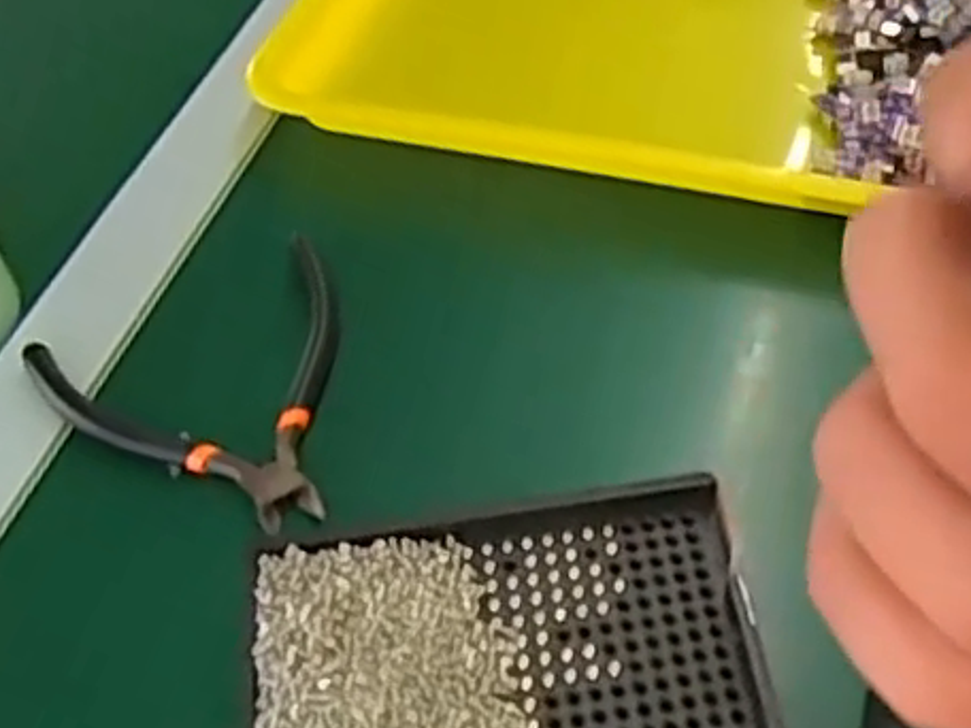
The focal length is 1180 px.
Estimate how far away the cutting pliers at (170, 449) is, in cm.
38.6
